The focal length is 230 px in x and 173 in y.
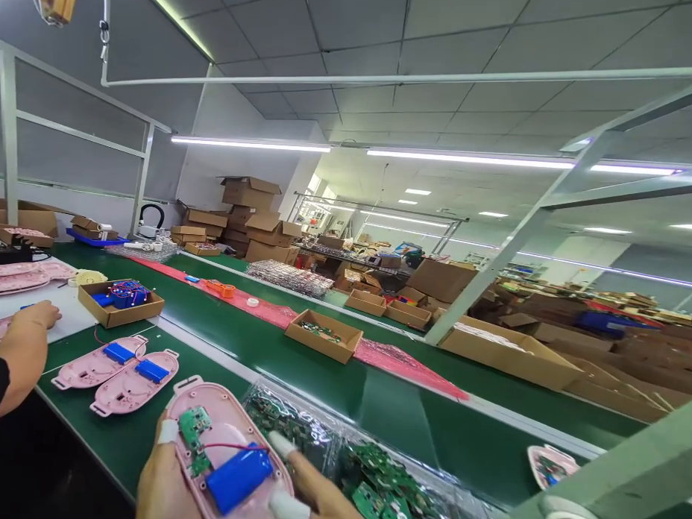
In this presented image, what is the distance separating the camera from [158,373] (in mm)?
392

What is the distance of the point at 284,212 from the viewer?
381.5cm

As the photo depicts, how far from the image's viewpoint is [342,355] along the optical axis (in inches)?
31.30

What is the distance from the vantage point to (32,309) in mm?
267

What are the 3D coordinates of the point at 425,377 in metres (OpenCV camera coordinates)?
(0.222, 0.494, 0.937)

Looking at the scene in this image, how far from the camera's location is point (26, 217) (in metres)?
0.72

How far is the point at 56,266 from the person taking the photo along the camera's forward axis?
543 mm

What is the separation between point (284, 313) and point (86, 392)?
71.8cm

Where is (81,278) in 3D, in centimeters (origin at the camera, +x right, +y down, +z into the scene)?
(-84.7, 9.1, 51.1)

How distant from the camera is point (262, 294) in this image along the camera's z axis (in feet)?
4.96

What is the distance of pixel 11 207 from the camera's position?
1.913 feet

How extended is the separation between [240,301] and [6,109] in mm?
1453

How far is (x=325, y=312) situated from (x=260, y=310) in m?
0.59

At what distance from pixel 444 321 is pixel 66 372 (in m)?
1.38

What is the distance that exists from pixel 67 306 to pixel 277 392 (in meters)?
0.67

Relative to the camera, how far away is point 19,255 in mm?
468

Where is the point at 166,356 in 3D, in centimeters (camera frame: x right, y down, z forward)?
(-39.4, 31.2, 44.2)

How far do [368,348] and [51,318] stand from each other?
0.99m
